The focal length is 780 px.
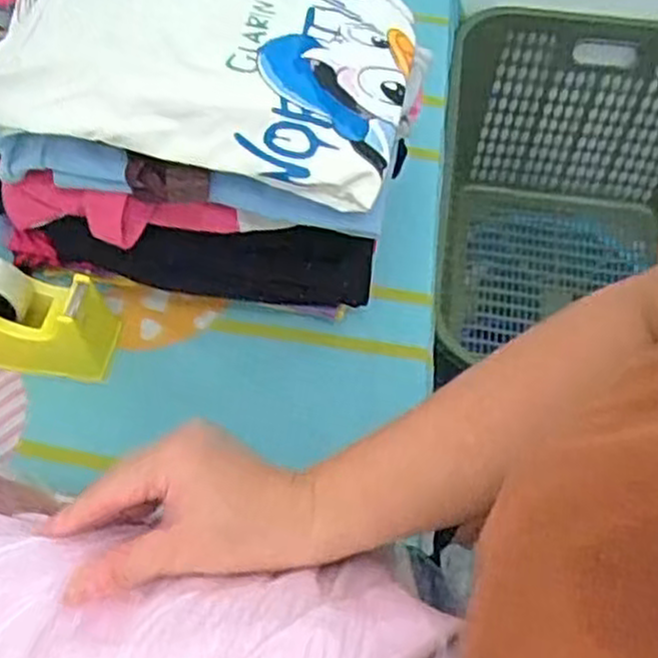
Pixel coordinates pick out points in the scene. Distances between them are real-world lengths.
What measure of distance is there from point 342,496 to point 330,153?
0.817 feet

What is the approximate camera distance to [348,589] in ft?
1.229

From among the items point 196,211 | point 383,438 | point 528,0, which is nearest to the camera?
point 383,438

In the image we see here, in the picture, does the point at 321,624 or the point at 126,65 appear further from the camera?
the point at 126,65

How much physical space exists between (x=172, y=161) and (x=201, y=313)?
0.165m

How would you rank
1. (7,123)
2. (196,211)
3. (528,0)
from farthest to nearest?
(528,0)
(196,211)
(7,123)

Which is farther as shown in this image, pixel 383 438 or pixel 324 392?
pixel 324 392

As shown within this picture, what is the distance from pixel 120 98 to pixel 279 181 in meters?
0.124

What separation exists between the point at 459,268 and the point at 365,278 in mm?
603

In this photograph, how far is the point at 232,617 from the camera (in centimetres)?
35.3

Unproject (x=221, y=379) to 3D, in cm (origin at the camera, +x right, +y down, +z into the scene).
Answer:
(-8.9, 4.1, 64.5)

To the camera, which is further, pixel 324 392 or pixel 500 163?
pixel 500 163

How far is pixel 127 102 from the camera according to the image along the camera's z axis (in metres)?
0.524

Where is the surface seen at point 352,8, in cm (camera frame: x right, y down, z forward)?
(1.8, -25.5, 60.6)

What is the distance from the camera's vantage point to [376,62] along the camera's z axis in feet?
1.873

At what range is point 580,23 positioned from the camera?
3.459ft

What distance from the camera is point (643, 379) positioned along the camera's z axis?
0.278m

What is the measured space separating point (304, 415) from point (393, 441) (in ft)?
0.855

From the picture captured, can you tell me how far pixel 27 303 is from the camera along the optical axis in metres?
0.606

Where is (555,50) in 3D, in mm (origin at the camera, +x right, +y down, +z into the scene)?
(314, -387, 1080)

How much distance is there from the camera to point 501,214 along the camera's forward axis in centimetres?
126.1

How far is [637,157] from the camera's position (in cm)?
120.6
